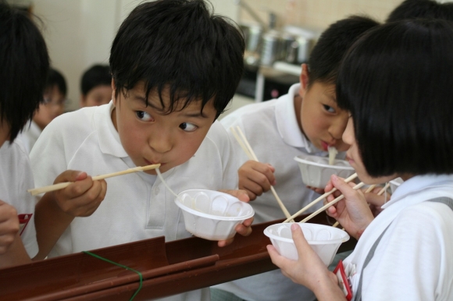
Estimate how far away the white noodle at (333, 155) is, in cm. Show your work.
Edges: (332, 146), (332, 165)
Real span ≈ 5.8 cm
Apparent span = 165 - 146 = 19 px
Focal length ≈ 500 px
Depth = focal length * real span / apparent span = 500 * 5.8 / 19 = 152.6 cm
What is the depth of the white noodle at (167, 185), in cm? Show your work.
Edges: (155, 168), (181, 202)
Real span ≈ 10.2 cm
Apparent span = sqrt((181 - 155)^2 + (202 - 168)^2) = 43 px
Depth = focal length * real span / apparent span = 500 * 10.2 / 43 = 118.6 cm
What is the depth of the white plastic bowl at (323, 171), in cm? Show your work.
Edges: (294, 160), (354, 169)
Real span ≈ 17.3 cm
Apparent span = sqrt((354 - 294)^2 + (169 - 160)^2) = 61 px
Depth = focal length * real span / apparent span = 500 * 17.3 / 61 = 141.8 cm
